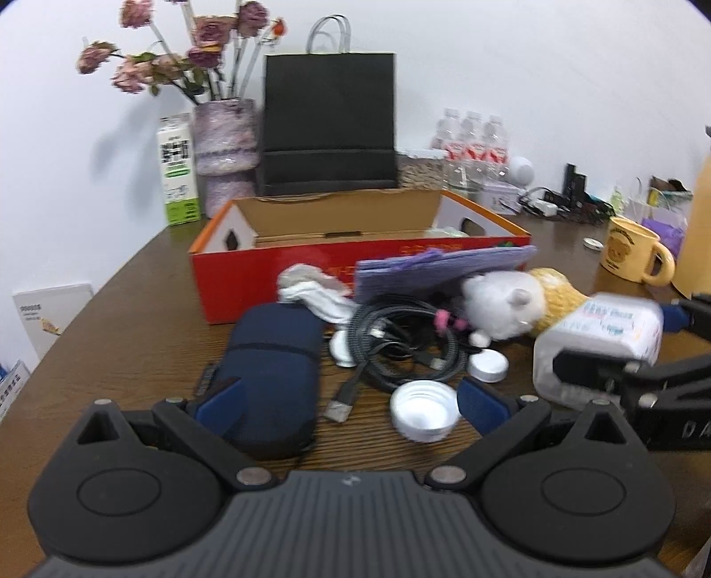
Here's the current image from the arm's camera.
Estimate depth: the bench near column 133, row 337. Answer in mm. About 275mm.
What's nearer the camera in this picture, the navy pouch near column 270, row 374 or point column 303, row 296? The navy pouch near column 270, row 374.
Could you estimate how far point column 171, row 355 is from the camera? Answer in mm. About 254mm.
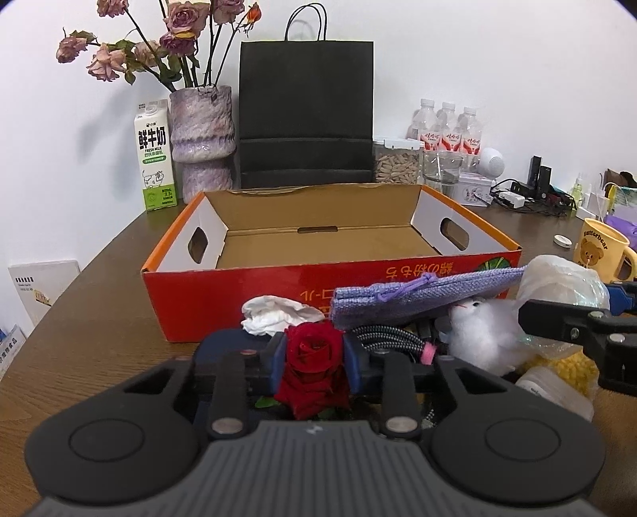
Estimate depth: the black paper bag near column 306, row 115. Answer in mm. About 508mm.
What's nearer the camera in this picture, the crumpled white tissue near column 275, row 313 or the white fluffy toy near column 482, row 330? The white fluffy toy.
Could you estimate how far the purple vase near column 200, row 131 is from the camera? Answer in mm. About 484mm.
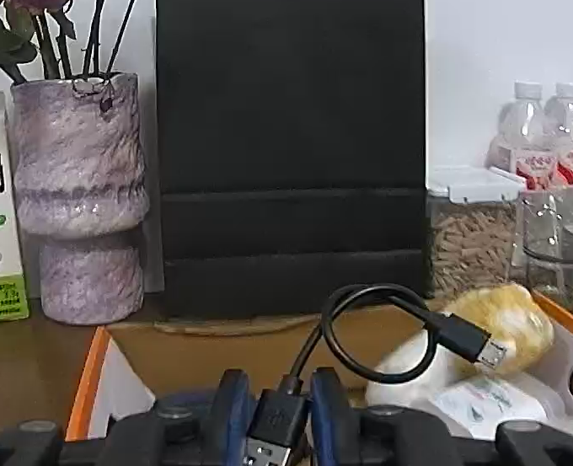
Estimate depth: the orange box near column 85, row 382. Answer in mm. About 349mm.
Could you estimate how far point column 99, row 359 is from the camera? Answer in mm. About 383mm.
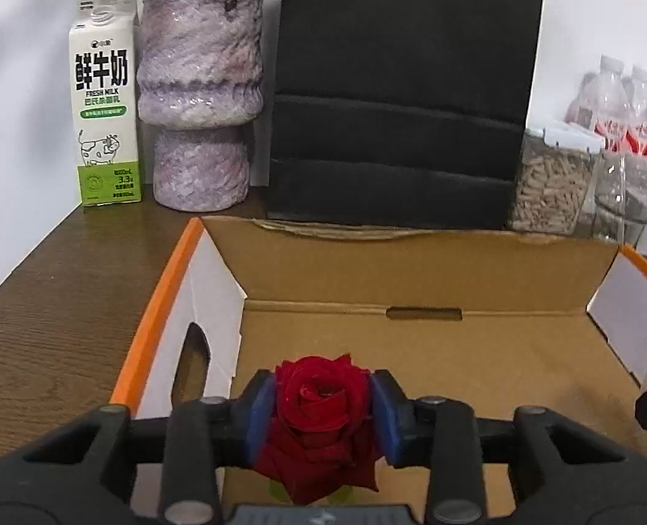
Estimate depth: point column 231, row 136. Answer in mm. About 458mm.
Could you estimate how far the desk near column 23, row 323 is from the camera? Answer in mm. About 290mm.
